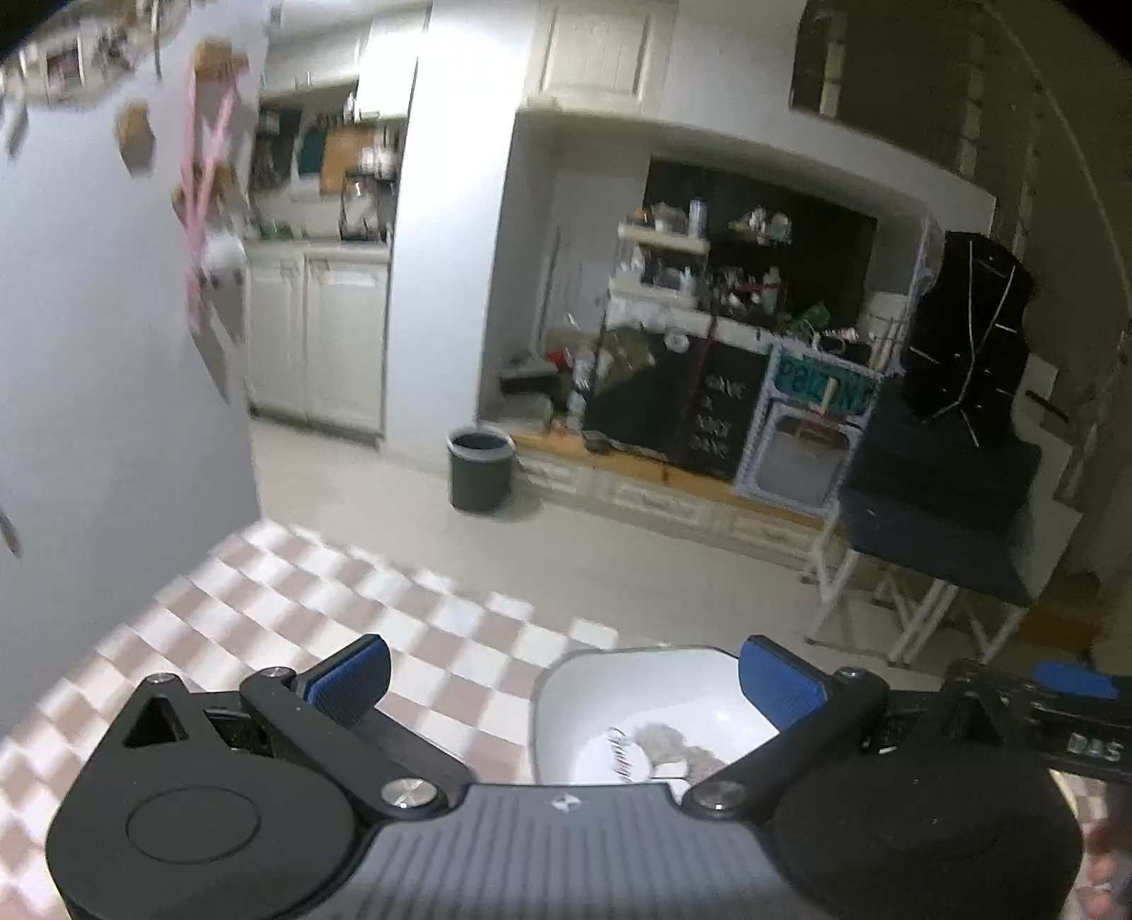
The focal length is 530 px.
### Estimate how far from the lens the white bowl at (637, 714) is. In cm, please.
38.8

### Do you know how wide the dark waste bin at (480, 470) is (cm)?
23.7

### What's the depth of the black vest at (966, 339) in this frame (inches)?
50.1

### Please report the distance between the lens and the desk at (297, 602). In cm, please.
42.4

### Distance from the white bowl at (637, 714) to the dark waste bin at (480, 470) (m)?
1.512

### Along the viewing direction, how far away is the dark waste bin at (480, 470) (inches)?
71.9

